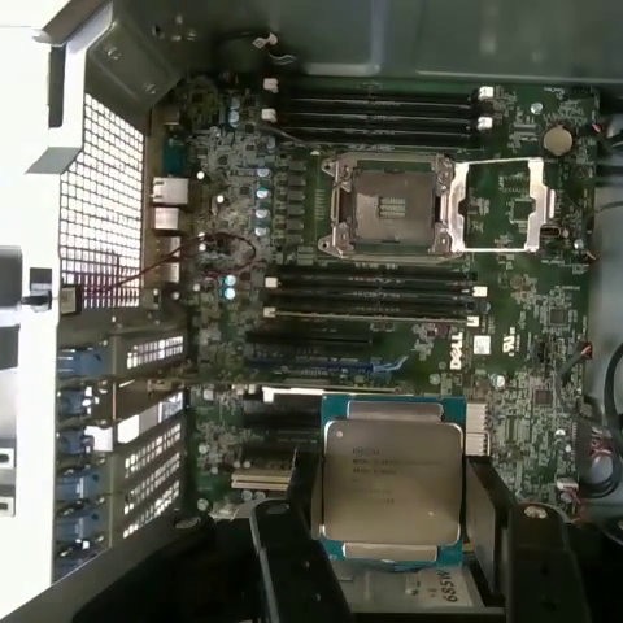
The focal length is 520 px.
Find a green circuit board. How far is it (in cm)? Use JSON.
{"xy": [480, 325], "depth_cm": 36.9}
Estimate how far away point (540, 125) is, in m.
0.36
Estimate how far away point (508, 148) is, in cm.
36.4
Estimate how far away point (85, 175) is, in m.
0.26
